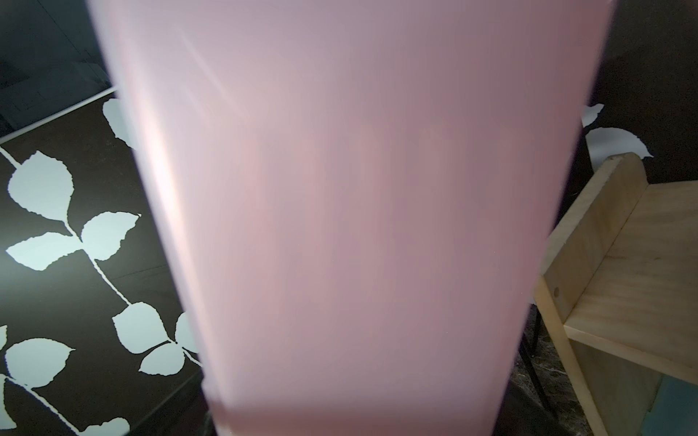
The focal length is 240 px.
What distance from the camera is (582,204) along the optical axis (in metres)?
0.223

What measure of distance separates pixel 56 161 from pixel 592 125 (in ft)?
2.800

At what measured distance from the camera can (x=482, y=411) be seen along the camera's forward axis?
68mm

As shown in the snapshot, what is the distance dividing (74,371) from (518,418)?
2.161 feet

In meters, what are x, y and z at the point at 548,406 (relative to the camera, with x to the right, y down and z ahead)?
(0.413, 0.345, 0.496)

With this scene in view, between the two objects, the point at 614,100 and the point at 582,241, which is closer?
the point at 582,241

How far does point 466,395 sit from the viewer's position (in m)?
0.066

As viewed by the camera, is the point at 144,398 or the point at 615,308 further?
the point at 144,398

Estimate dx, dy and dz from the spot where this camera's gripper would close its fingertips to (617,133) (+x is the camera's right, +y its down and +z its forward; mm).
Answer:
(410, -179, 274)

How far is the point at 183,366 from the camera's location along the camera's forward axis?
478mm

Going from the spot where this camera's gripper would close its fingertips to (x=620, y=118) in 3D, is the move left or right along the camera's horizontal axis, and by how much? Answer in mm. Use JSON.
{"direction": "right", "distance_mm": 403}

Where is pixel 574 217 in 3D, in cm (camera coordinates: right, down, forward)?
(20.4, -0.6, 21.6)

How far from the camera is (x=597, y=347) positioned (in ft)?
0.612

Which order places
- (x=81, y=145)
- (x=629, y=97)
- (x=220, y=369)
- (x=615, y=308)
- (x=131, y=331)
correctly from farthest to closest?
(x=131, y=331)
(x=81, y=145)
(x=629, y=97)
(x=615, y=308)
(x=220, y=369)

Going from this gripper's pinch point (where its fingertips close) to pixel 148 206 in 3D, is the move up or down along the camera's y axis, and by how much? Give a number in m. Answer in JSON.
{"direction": "up", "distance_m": 0.079}

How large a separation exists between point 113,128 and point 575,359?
67.1 cm

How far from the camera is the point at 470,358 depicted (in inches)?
2.46

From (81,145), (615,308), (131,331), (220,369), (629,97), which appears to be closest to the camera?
(220,369)

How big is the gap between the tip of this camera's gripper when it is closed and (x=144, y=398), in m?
0.583

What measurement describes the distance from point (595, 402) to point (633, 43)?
0.401 metres

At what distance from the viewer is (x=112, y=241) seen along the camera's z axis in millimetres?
424

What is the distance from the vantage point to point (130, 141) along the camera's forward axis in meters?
0.418

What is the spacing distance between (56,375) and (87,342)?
66mm

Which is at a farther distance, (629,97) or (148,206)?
(148,206)

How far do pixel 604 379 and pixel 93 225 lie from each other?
2.327 ft

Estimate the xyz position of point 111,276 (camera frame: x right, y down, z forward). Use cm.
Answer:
(-41.2, 8.5, 42.9)

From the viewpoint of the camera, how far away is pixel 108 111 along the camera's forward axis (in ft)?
1.331
